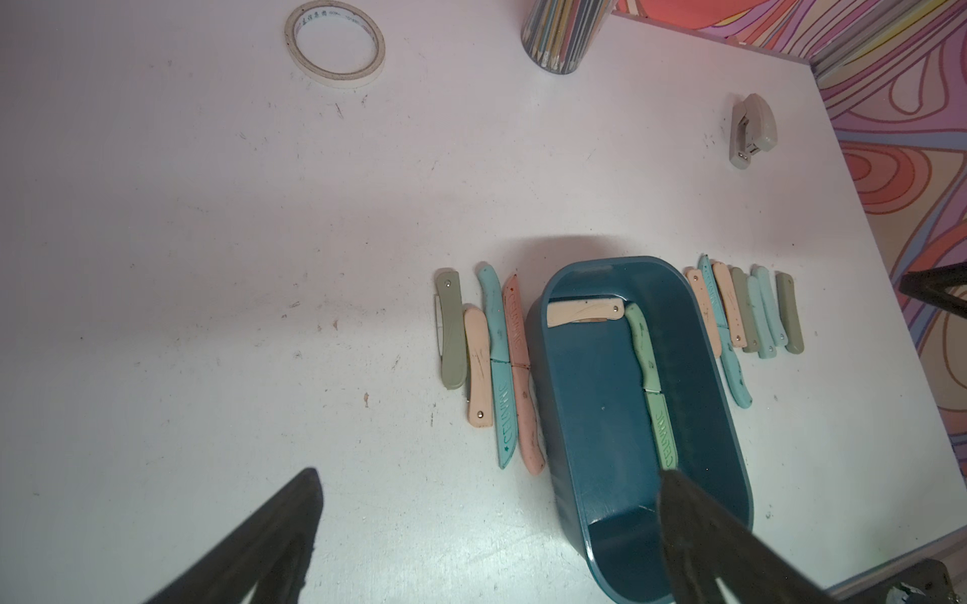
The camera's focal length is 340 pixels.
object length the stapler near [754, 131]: 8.7cm.
